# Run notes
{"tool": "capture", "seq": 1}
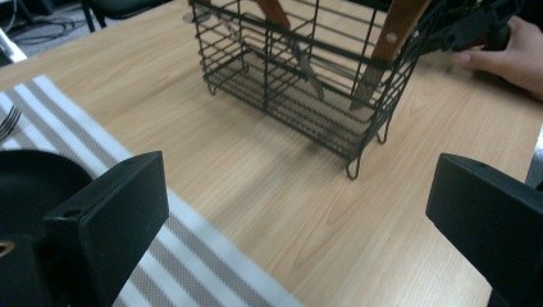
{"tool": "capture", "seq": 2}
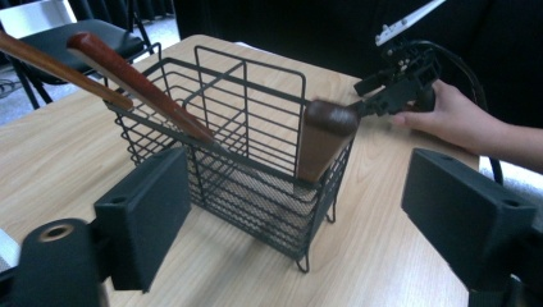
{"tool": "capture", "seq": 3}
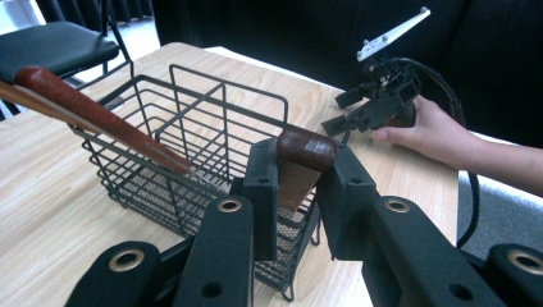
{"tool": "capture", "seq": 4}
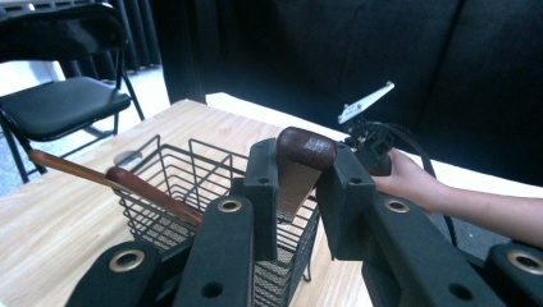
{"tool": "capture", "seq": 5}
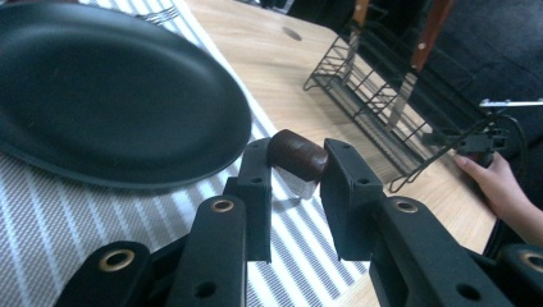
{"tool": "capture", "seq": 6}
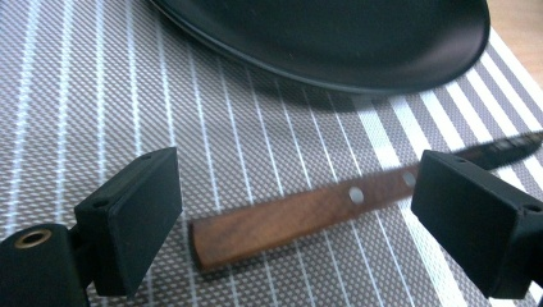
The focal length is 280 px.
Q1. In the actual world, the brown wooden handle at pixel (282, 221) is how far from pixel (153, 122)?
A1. It's about 6.7cm.

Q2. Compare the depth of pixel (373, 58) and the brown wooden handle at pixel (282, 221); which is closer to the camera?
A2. That's the brown wooden handle at pixel (282, 221).

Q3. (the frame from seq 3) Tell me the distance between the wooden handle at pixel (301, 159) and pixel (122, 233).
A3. My estimate is 26.6cm.

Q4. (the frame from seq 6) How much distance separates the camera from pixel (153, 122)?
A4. Pixel (153, 122) sits about 11.4cm away.

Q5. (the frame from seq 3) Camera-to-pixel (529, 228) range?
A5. Around 110.7cm.

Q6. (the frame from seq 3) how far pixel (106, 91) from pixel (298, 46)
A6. About 110.2cm, straight-line.

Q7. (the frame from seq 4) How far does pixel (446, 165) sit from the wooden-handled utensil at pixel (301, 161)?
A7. It comes to 147.1cm.

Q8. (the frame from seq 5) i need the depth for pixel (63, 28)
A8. 23.6cm, roughly.

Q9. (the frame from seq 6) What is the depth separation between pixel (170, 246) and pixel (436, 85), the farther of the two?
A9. Approximately 3.0cm.

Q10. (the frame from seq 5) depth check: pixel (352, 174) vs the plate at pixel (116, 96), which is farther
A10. The plate at pixel (116, 96), by depth.

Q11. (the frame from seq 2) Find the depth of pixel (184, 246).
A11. Estimated at 27.2cm.

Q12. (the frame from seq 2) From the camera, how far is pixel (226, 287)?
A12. 24.5cm.

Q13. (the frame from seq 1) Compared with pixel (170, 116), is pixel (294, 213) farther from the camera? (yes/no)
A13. No.

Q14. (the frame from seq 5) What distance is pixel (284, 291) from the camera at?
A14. Looks like 20.2cm.

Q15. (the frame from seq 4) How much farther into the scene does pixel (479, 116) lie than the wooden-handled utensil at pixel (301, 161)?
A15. Around 103.0cm deeper.

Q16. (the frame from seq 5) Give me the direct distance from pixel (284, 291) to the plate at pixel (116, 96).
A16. Estimated: 20.8cm.

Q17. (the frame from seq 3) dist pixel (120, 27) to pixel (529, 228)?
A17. Just about 285.7cm.

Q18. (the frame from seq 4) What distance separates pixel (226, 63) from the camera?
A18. Roughly 166.7cm.

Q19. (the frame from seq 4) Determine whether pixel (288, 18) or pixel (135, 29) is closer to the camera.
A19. Going with pixel (288, 18).

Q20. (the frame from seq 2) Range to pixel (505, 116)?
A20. Close to 112.5cm.

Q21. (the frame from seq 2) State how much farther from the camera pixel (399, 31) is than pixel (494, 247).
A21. Just about 28.4cm.

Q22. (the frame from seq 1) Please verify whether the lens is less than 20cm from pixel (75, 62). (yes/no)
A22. No.

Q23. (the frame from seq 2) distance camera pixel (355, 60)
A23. Estimated at 134.1cm.

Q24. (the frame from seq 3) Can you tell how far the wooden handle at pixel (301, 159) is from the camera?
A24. The depth is 8.8cm.

